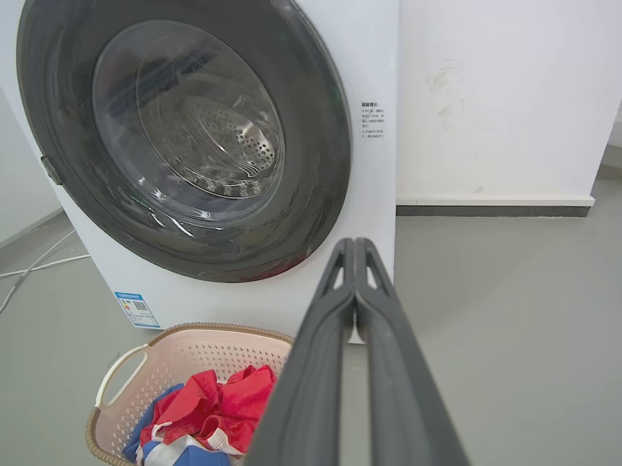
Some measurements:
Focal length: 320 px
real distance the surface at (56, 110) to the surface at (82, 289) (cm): 71
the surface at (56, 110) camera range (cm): 50
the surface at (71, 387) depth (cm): 74
